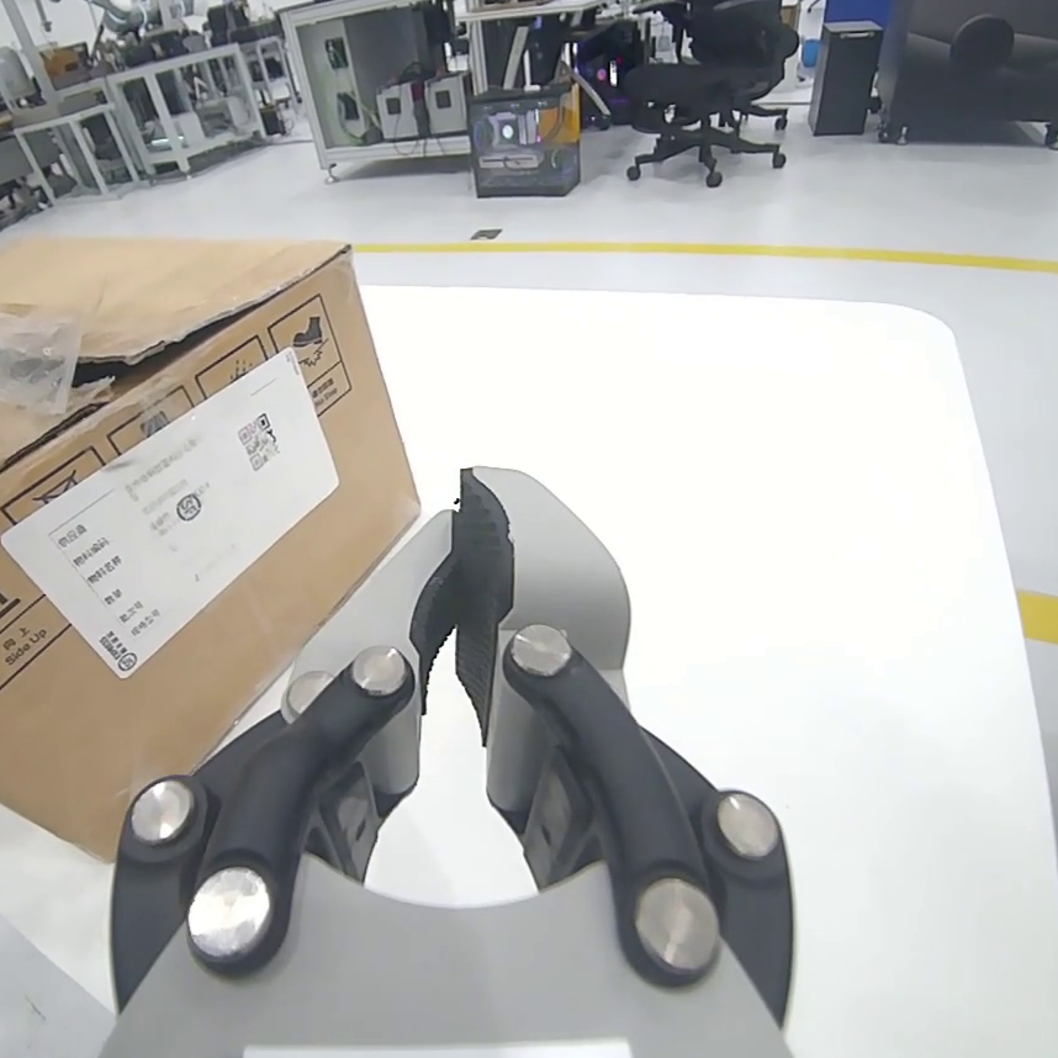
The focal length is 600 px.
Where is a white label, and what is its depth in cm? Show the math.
Pixel: (141, 544)
Edges: (61, 609), (310, 396)
Size in the image = sqrt((310 - 61)^2 + (609 - 396)^2) = 328 px
Physical size: about 12.7 cm
Distance = focal length * physical size / size in the image = 600 * 12.7 / 328 = 23.2 cm
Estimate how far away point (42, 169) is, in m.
4.627
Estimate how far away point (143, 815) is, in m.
0.073
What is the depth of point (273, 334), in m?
0.242
